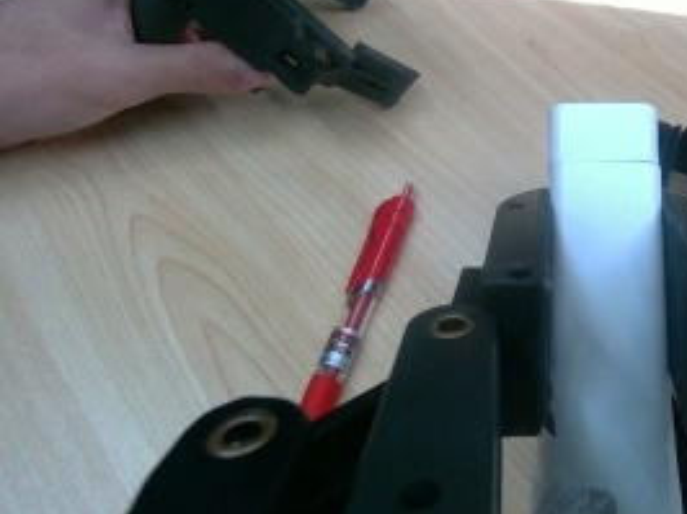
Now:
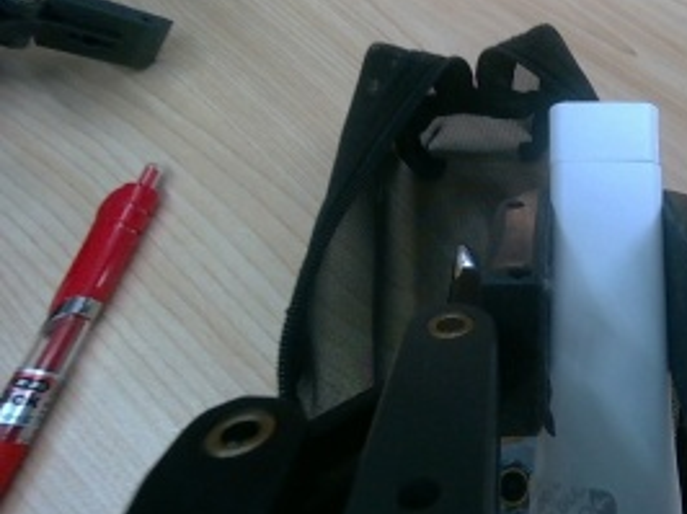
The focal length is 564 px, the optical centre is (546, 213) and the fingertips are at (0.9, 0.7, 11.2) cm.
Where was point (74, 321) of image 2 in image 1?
[366, 297]
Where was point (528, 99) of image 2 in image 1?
out of view
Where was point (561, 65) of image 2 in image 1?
out of view
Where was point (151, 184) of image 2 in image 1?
[409, 197]
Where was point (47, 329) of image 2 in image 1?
[349, 303]
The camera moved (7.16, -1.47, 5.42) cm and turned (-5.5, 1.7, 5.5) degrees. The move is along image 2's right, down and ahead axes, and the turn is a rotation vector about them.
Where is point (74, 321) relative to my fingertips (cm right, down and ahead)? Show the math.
Same point in image 1: (366, 297)
Lens distortion: small
Without the rotation = (366, 297) rotated by (5.5, -1.7, -5.5) degrees = (356, 260)
Parallax in x = 356 - 74 = 282 px
Pixels from centre = 356 - 546 = -190 px
Depth = (focal length * move right - pixels from centre * move ahead) / parallax = (564 * 7.16 - (-190) * 5.42) / 282 = (4038.24 - (-1029.8)) / 282 = 5068.04 / 282 = 18.0 cm
Right of the camera = (x - centre x) * depth / focal length = (74 - 546) * 18.0 / 564 = -15.1 cm
Down from the camera = (y - centre y) * depth / focal length = (321 - 213) * 18.0 / 564 = 3.4 cm
Offset = (right, down, depth) - fingertips = (-15.1, 3.4, 18.0) - (0.9, 0.7, 11.2) = (-16.0, 2.7, 6.8) cm
Would closing now pinch that exact spot? no
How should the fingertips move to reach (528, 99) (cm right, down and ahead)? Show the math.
Same point in image 1: out of view, so can't triangulate
Estimated depth: about 20.0 cm
Right of the camera = (x - centre x) * depth / focal length = (528 - 546) * 20.0 / 564 = -0.6 cm
Down from the camera = (y - centre y) * depth / focal length = (99 - 213) * 20.0 / 564 = -4.0 cm
Offset = (right, down, depth) - fingertips = (-0.6, -4.0, 20.0) - (0.9, 0.7, 11.2) = (-1.5, -4.7, 8.8) cm
Would closing now pinch that exact spot? no
